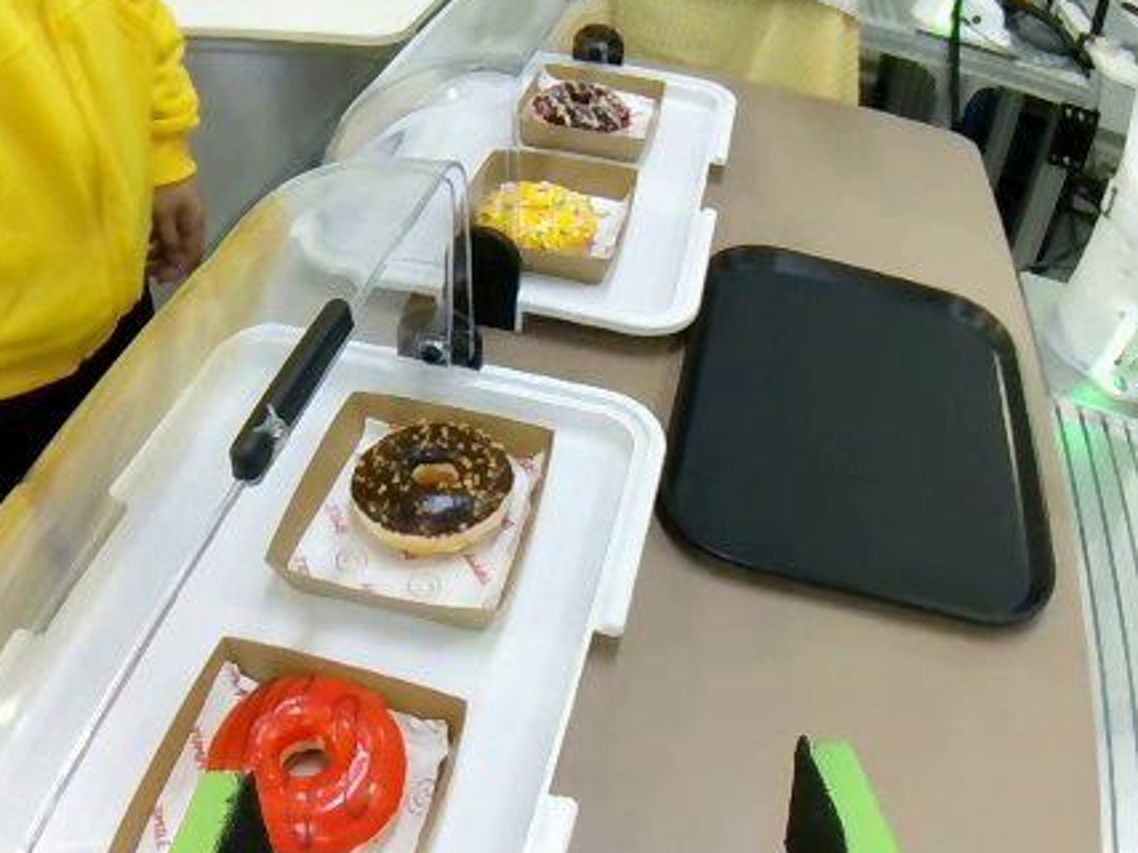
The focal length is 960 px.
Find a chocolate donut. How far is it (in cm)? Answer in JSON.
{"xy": [433, 486], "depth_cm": 54.6}
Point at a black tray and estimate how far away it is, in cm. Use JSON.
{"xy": [854, 435], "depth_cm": 62.6}
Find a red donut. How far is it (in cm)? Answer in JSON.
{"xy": [331, 809], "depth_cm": 40.8}
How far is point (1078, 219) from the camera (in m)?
2.185
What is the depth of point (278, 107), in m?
1.242
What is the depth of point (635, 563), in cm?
51.9
